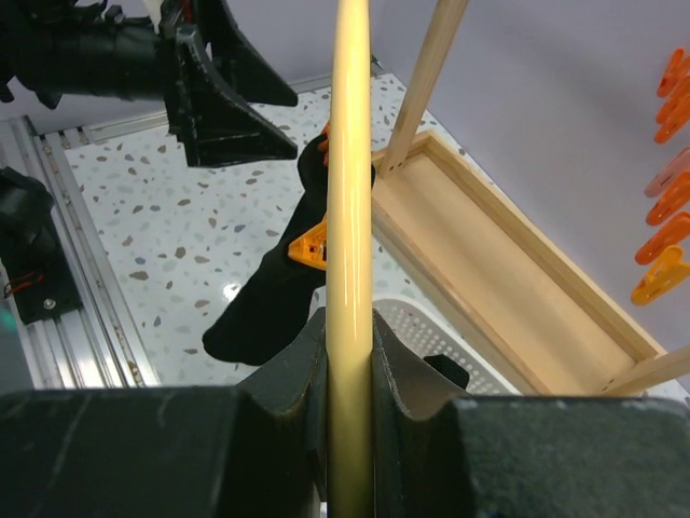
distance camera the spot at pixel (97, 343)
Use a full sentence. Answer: From the lens, the spot at pixel (97, 343) is about 55.3cm away.
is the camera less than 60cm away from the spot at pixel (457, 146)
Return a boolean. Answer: false
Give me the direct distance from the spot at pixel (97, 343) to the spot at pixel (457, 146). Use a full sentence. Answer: In the real scene, the spot at pixel (97, 343) and the spot at pixel (457, 146) are separated by 75.3cm, point to point.
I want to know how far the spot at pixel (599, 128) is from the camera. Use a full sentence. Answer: The spot at pixel (599, 128) is at a depth of 65.8cm.
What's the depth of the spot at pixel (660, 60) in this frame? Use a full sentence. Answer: The z-distance from the camera to the spot at pixel (660, 60) is 56.1cm.
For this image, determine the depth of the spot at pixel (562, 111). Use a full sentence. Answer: From the lens, the spot at pixel (562, 111) is about 69.9cm away.
